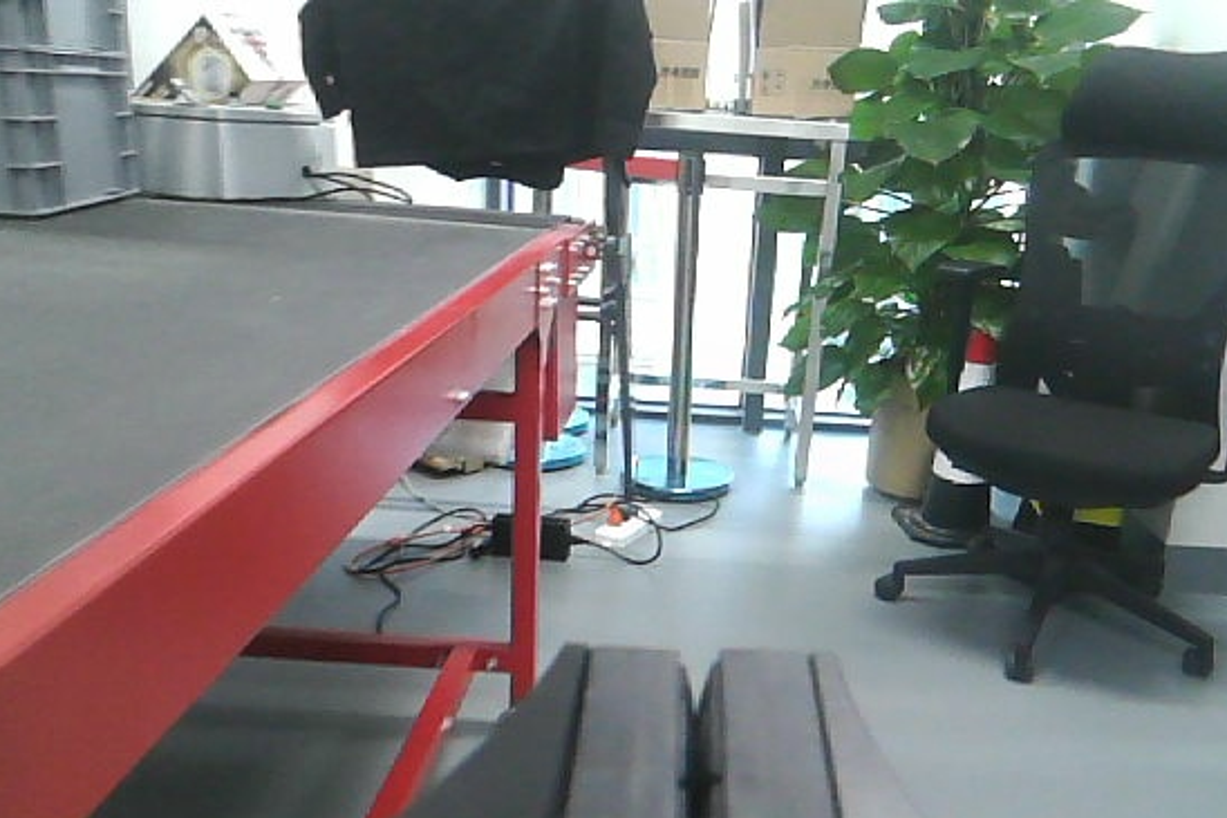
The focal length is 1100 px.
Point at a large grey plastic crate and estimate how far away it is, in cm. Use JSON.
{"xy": [59, 140], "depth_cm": 155.4}
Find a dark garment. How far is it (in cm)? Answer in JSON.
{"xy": [516, 90], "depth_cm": 180.8}
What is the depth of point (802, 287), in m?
3.164
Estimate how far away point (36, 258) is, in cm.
118.3
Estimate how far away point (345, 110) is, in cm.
189.8
